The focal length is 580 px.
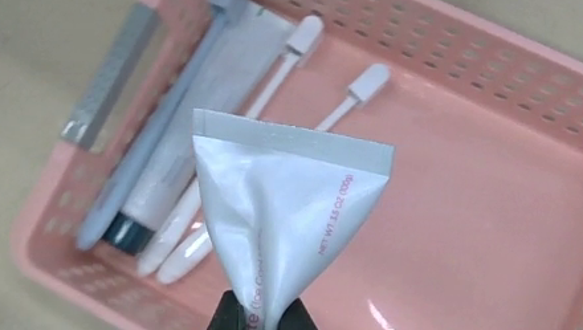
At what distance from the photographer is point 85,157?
0.29 meters

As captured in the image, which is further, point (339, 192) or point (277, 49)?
point (277, 49)

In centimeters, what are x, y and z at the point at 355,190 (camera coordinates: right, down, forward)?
(1.4, 0.6, 12.9)

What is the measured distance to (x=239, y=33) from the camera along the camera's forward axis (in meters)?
0.36

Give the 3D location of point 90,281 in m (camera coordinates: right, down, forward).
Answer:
(-0.104, 0.060, 0.294)

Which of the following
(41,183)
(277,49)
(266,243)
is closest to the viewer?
(266,243)

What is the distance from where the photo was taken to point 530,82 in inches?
12.25

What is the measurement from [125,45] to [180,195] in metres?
0.10

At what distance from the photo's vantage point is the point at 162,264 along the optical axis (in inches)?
13.49

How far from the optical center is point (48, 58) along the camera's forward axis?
37.2 cm

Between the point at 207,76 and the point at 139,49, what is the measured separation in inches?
2.35

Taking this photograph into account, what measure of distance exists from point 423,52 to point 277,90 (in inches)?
3.59

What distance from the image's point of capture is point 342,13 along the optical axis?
0.34 metres

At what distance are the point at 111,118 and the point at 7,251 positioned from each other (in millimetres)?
125

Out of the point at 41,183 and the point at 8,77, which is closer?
the point at 41,183

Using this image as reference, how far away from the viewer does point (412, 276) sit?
0.34 metres

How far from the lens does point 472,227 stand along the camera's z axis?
0.35 meters

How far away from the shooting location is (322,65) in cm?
36.4

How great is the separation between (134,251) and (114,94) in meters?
0.09

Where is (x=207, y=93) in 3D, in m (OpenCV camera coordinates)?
(-0.050, -0.042, 0.339)

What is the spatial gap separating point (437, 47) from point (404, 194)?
0.296ft

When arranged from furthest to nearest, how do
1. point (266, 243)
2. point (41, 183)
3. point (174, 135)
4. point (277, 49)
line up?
point (277, 49) > point (174, 135) > point (41, 183) > point (266, 243)

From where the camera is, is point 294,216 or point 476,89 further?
point 476,89
